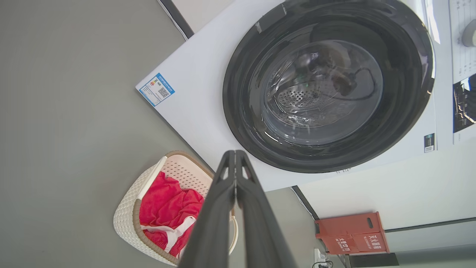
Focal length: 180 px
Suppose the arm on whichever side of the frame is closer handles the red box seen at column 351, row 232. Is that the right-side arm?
yes
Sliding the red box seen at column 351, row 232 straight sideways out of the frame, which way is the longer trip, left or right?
left
